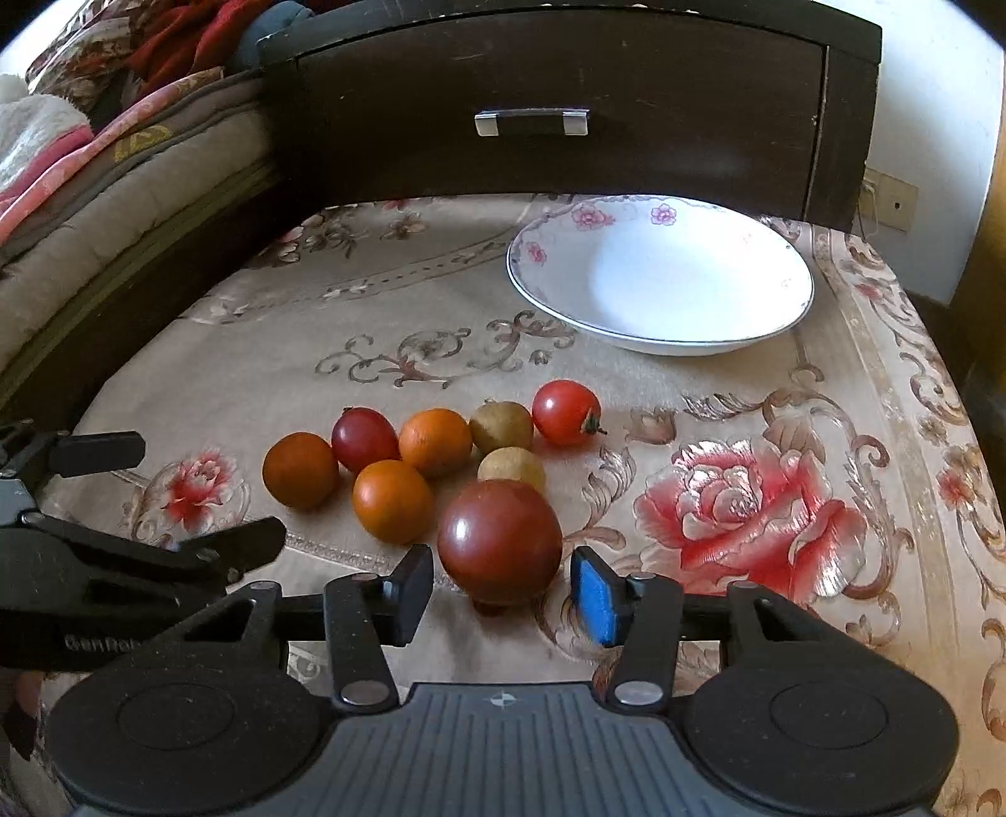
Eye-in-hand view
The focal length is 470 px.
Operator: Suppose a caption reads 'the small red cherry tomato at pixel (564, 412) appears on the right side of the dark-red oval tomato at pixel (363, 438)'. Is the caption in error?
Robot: no
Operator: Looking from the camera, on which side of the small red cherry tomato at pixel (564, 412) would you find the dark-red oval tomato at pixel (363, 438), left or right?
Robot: left
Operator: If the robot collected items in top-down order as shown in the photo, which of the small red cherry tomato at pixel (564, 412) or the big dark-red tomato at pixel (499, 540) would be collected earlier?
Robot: the small red cherry tomato
